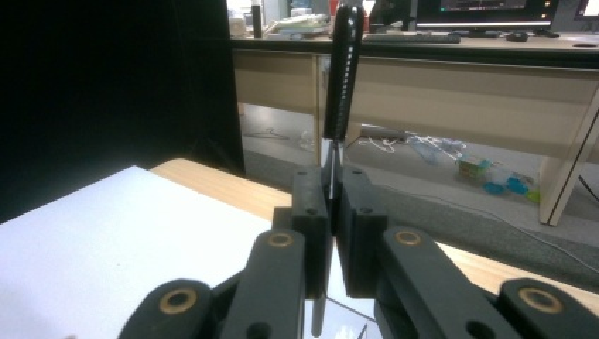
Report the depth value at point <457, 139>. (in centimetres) 143.7
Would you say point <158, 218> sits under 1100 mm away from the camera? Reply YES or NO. YES.
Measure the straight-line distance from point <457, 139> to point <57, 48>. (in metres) 1.556
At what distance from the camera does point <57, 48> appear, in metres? 0.869
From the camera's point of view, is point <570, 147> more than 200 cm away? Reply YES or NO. NO.
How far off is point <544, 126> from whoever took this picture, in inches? 48.1
